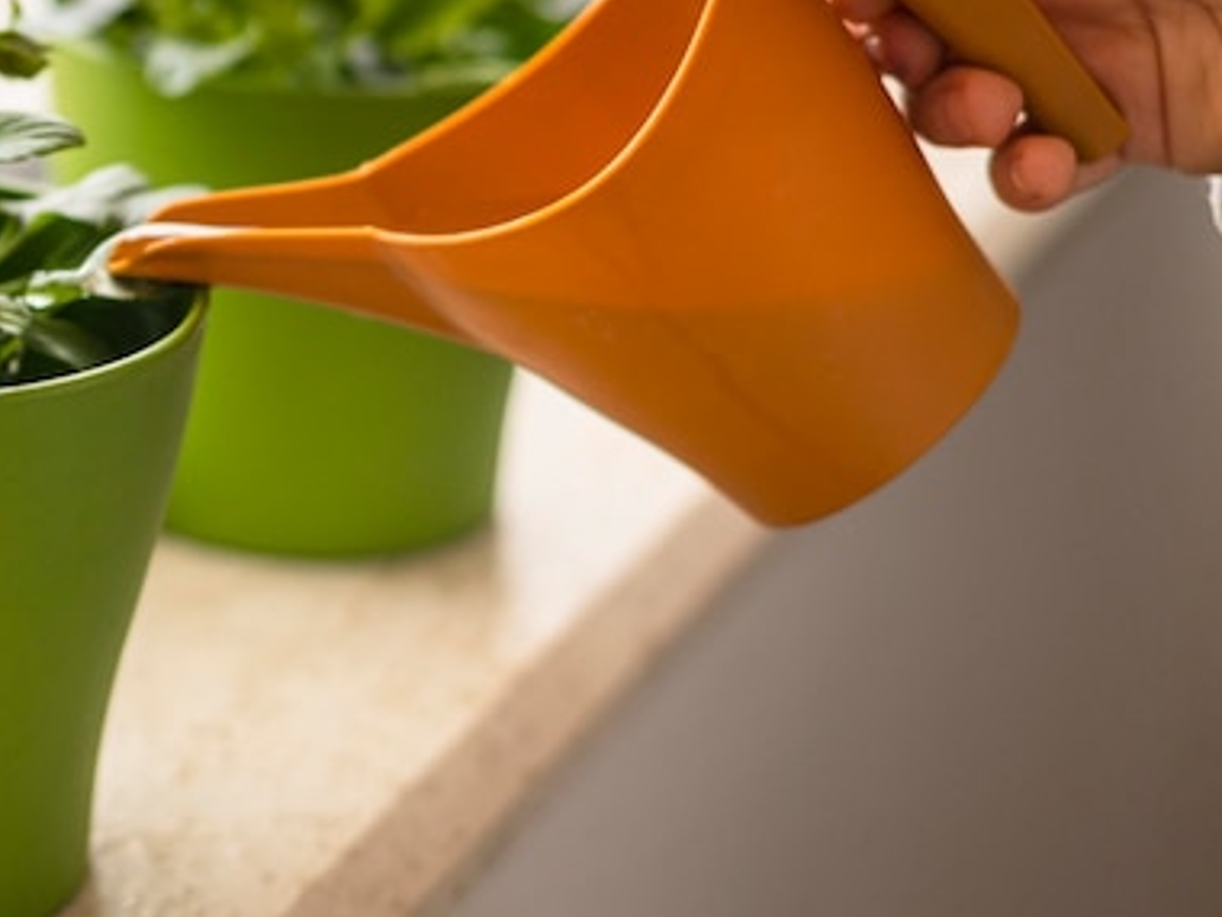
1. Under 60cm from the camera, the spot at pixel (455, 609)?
no
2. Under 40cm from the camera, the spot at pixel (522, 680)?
no
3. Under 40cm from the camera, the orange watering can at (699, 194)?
no
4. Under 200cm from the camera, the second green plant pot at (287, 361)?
yes
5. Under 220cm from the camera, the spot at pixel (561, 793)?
yes
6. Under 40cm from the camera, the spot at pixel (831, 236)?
no
